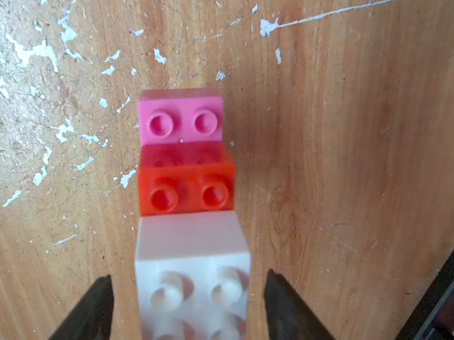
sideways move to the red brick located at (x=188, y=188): left by 0.1 centimetres
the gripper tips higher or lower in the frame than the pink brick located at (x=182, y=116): lower
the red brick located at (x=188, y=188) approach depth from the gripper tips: 1.1 centimetres
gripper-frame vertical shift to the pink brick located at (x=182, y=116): up by 4.8 centimetres
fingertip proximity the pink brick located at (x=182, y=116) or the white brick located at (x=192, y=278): the white brick
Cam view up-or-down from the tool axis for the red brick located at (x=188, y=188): up
